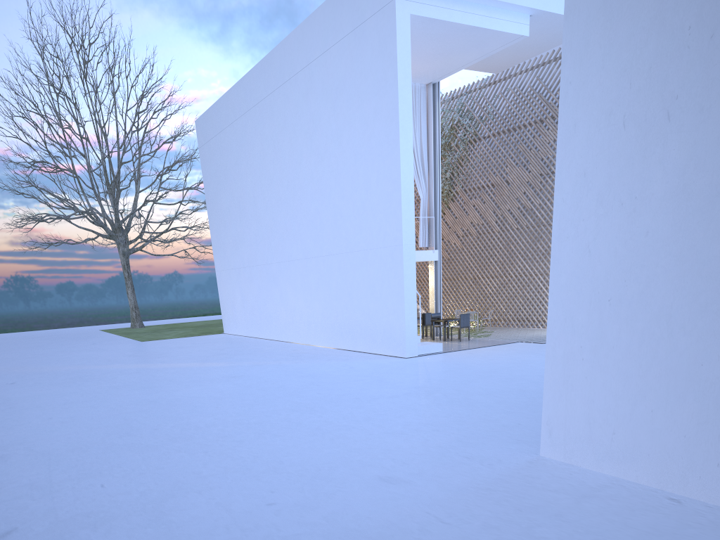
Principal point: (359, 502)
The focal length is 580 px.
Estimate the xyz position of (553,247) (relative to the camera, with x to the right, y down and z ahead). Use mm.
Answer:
(987, -1303, 2959)

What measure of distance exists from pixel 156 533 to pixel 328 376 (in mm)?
4363

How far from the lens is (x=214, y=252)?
43.1ft

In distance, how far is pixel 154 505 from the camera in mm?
2970

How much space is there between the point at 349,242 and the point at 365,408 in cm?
442

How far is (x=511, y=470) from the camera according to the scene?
314 centimetres

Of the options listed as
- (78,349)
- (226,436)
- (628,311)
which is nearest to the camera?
(628,311)

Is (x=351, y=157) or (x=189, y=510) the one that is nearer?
(x=189, y=510)

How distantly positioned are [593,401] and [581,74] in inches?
57.8

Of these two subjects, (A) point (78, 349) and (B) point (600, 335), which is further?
(A) point (78, 349)

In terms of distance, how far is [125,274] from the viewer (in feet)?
58.3

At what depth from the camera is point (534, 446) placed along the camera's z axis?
3552mm

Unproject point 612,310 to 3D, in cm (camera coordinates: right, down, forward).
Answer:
(120, -91, 275)

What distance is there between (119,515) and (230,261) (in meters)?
11.0

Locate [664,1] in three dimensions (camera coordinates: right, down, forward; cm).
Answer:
(119, -195, 226)

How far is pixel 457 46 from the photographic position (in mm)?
7441

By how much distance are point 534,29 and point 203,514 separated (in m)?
8.53

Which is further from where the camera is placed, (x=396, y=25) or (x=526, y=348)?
(x=526, y=348)

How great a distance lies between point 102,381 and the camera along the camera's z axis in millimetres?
7388

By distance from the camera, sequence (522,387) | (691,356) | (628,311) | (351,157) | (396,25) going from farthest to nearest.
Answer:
(351,157)
(396,25)
(522,387)
(628,311)
(691,356)

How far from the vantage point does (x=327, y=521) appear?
2.63 metres

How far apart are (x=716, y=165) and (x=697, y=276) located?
40 cm

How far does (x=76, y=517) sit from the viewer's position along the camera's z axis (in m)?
2.87
